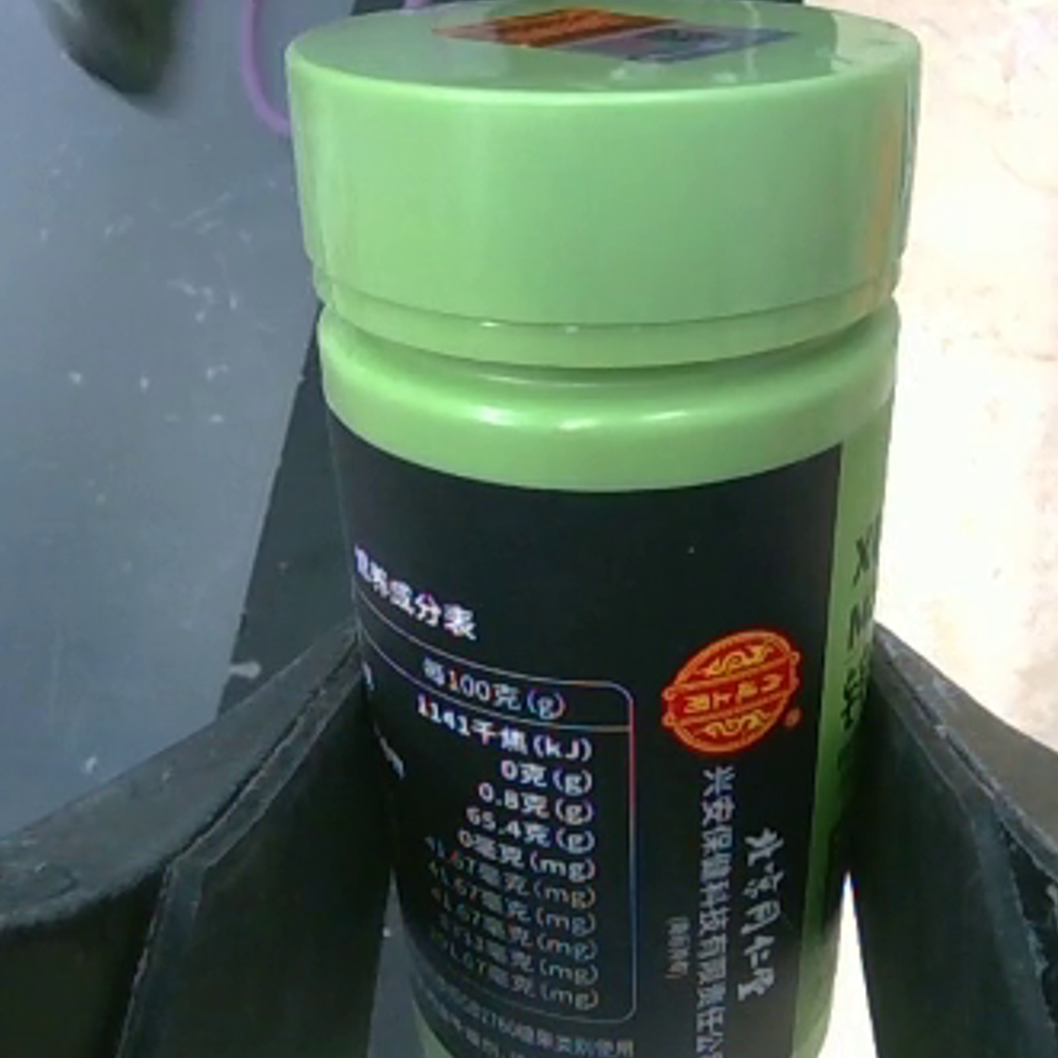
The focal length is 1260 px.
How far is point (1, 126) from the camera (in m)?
0.51
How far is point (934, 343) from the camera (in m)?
0.34
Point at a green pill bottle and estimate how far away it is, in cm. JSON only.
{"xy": [605, 222], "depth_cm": 8.1}
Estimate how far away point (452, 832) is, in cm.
11.1
